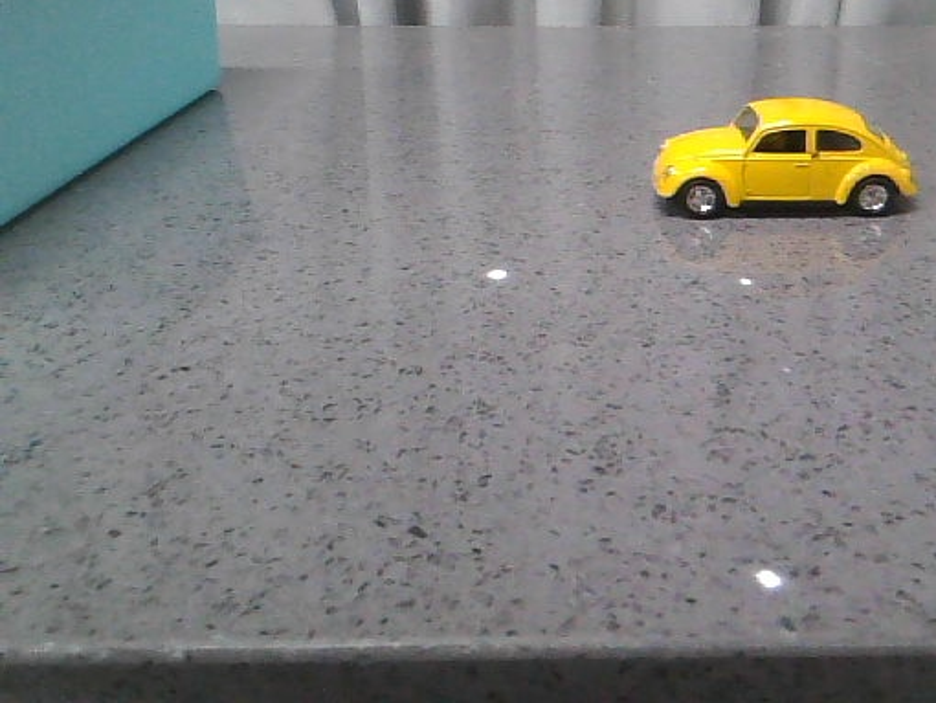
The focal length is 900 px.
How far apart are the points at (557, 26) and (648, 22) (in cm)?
8.7
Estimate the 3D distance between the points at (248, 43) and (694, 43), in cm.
37.4
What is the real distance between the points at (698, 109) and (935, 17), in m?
0.230
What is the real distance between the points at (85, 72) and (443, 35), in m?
0.402
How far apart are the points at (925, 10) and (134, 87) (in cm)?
63.8
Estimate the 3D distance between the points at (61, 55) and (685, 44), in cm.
50.1
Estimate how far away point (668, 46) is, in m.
0.775
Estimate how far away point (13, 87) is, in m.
0.344
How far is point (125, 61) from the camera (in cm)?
43.0
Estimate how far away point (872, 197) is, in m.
0.357
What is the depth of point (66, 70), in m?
0.378
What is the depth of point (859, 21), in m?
0.752
